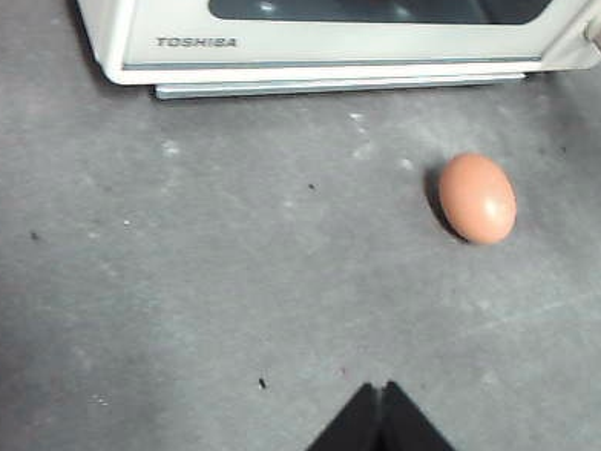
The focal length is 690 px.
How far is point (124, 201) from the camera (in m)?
0.348
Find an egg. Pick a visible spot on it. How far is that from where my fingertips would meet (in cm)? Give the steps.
Where the fingertips would meet: pixel (386, 401), depth ≈ 12.3 cm
Egg: pixel (477, 197), depth ≈ 41.6 cm
Forward = object depth - fingertip depth = 41.6 - 12.3 = 29.3 cm
Right of the fingertips ≈ 5.7 cm
Down from the fingertips ≈ -5.2 cm
Distance = √(forward² + right² + down²) = √(29.3² + 5.7² + (-5.2)²) = 30.3 cm
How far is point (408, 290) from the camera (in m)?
0.396
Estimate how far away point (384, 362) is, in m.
0.365
